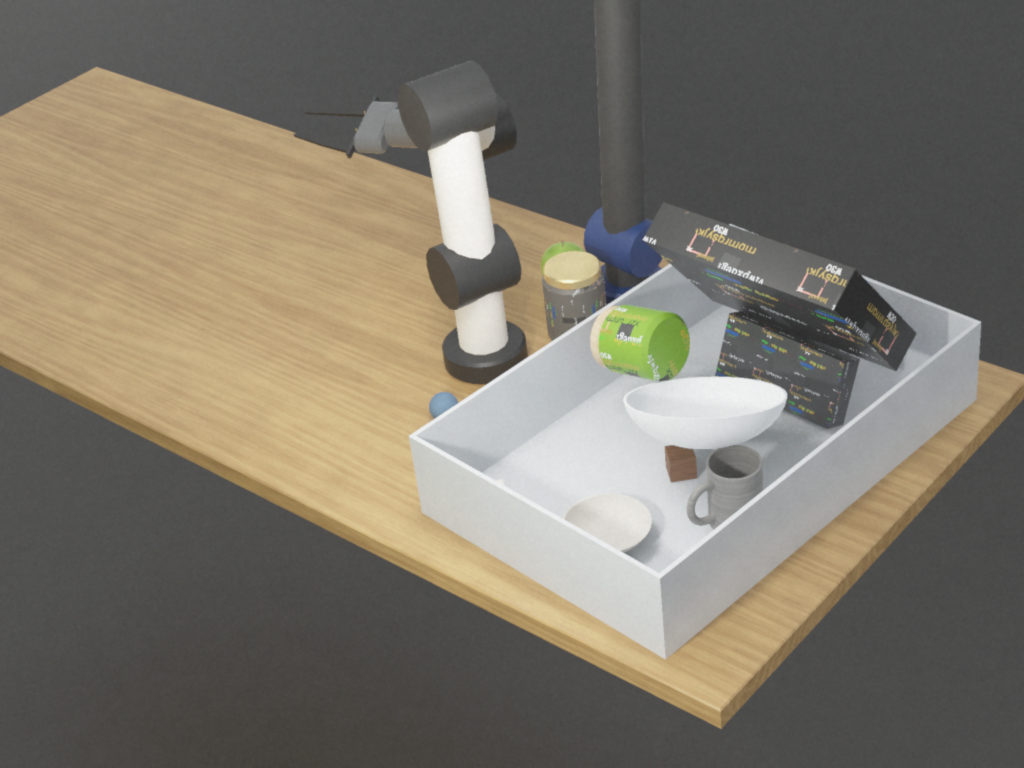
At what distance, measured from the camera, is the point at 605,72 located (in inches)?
91.58

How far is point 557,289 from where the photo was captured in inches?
94.61

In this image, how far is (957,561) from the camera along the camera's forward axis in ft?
10.223

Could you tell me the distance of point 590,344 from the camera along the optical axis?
224.6cm

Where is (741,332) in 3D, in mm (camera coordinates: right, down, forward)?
(297, -67, 2299)

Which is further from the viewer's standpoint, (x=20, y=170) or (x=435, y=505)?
(x=20, y=170)

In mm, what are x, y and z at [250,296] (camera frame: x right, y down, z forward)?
(-389, -130, 2649)

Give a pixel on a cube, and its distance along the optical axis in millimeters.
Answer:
(680,463), 2178 millimeters

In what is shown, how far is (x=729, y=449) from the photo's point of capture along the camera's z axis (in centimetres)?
210.4

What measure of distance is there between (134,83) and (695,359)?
1401 mm

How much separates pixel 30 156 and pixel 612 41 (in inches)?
49.38

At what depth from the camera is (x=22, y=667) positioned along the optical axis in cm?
314.0

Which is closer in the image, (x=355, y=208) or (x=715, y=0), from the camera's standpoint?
(x=355, y=208)

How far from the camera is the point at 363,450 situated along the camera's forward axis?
2.316m

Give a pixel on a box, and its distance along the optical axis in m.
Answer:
(790, 367), 2.253 m

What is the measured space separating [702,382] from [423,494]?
0.373m

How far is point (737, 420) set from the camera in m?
2.034

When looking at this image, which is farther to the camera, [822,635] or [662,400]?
[822,635]

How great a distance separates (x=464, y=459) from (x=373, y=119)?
0.693 meters
